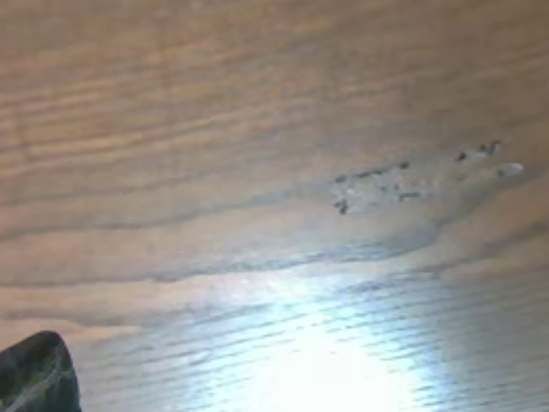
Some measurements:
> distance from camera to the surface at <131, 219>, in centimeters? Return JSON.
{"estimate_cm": 32.4}
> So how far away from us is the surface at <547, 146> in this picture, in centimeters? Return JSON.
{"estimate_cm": 27.5}
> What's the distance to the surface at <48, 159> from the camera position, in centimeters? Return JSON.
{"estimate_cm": 32.6}
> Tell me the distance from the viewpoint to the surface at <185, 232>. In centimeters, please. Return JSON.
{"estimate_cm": 32.0}
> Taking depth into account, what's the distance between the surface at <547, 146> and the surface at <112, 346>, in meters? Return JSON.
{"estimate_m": 0.214}
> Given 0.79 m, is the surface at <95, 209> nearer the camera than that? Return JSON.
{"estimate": true}
